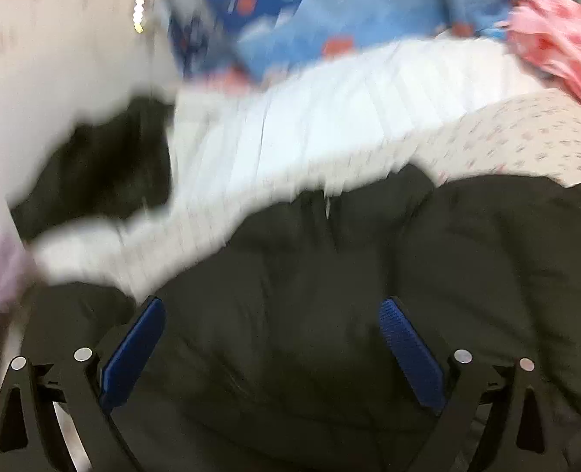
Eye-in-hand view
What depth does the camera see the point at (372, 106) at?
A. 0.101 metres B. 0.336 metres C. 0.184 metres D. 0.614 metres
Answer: B
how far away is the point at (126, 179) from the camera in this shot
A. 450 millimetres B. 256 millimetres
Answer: A
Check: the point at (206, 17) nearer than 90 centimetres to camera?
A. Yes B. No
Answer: A
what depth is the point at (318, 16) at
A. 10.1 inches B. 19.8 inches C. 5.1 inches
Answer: B
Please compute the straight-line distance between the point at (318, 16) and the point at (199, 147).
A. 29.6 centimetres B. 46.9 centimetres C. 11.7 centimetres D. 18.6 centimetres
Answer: B
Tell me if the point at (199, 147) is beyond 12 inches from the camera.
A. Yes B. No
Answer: A
